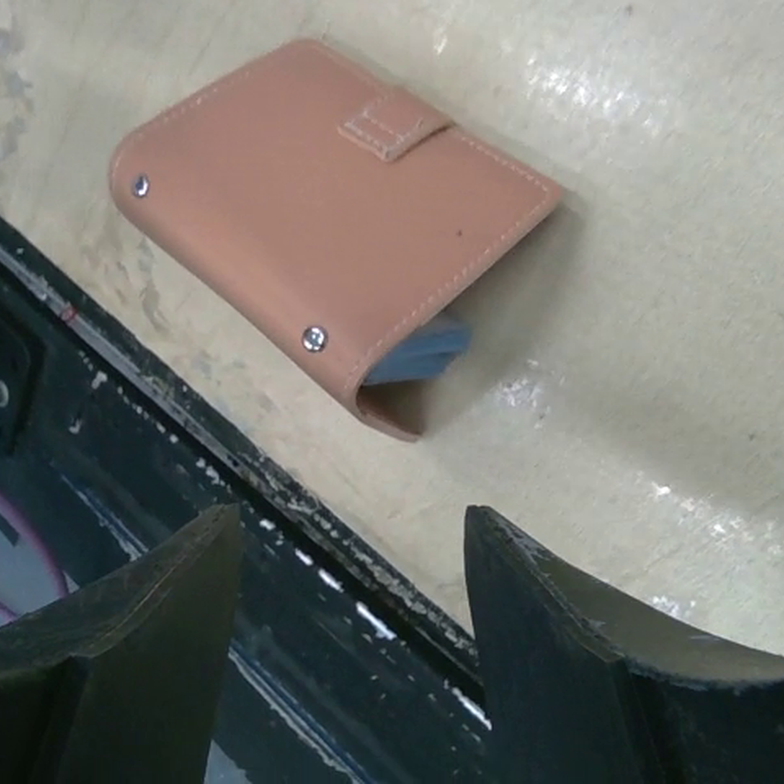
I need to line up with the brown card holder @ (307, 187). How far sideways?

left: 1.1 centimetres

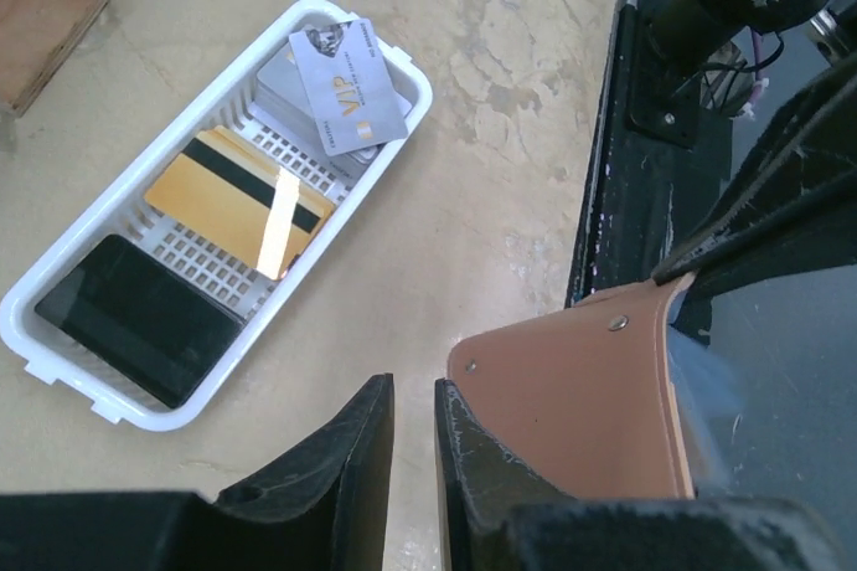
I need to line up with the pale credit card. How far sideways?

left: 5.1 centimetres

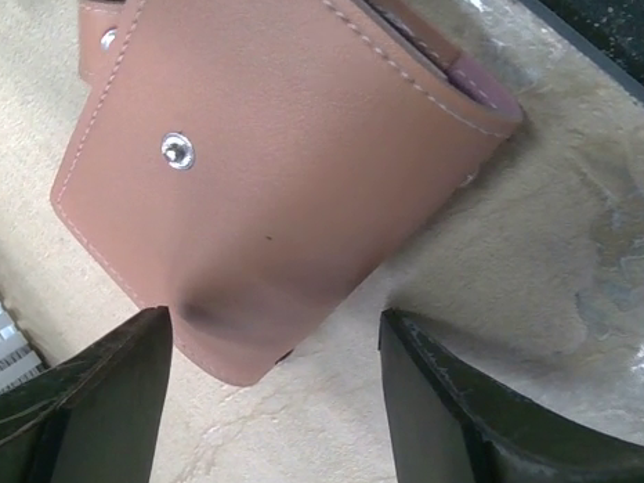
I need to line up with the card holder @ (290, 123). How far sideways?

right: 0.5 centimetres

